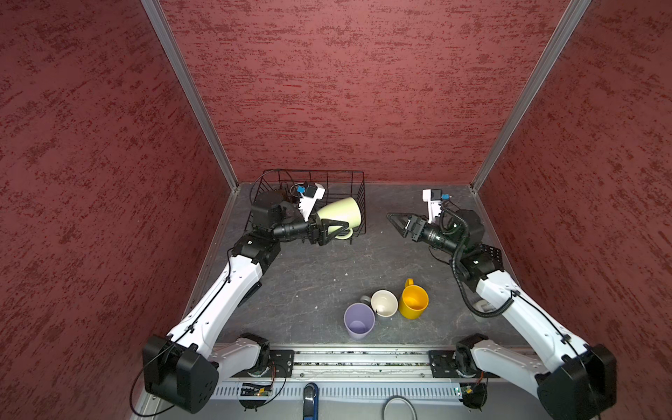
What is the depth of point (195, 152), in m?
0.97
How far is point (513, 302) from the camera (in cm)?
47.0
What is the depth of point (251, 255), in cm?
52.7
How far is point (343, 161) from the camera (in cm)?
116.6
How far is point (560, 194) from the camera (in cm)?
79.3
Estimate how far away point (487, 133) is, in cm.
106.3
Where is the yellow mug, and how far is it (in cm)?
(413, 300), 86.4 cm
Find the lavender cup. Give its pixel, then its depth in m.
(359, 320), 0.831 m
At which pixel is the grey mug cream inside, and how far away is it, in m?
(385, 302), 0.859 m
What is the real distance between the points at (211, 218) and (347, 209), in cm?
71.5
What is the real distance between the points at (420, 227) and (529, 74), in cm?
73.2
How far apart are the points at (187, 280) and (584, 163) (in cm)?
131.8
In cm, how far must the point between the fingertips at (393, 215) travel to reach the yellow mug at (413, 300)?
34.1
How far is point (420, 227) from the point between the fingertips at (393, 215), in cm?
10.5
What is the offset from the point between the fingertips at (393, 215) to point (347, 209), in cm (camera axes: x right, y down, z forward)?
-13.3, -1.5, -6.2
